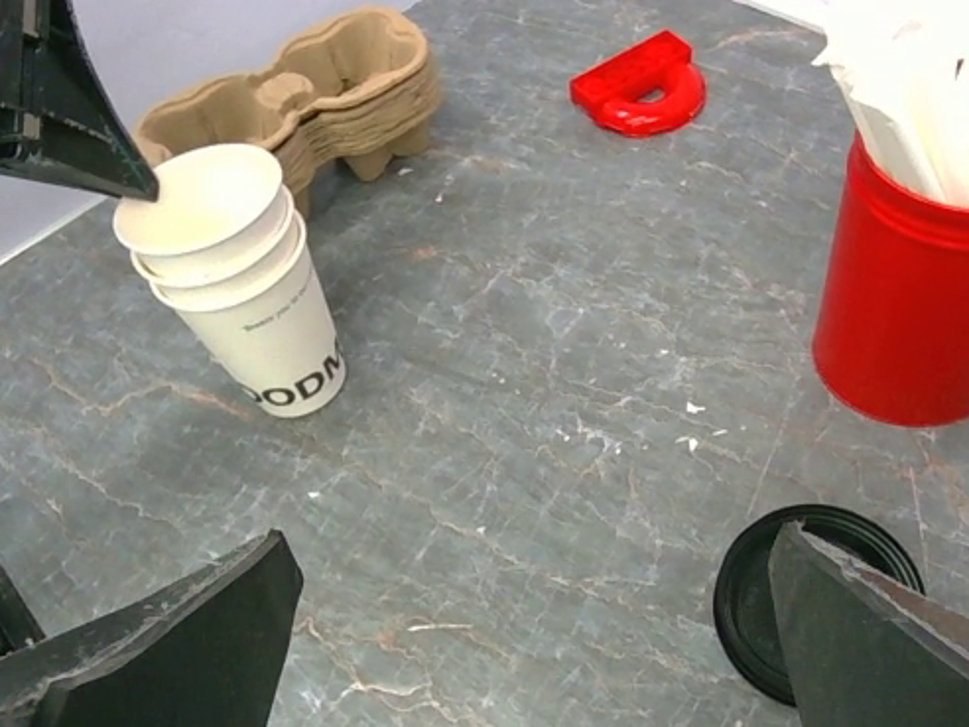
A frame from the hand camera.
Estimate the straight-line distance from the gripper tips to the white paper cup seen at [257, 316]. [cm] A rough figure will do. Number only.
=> 35
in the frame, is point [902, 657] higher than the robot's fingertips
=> no
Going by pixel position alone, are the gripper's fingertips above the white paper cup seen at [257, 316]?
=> no
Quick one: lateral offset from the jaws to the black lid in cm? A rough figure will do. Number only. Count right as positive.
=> +10
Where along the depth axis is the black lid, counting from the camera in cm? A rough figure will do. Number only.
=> 40
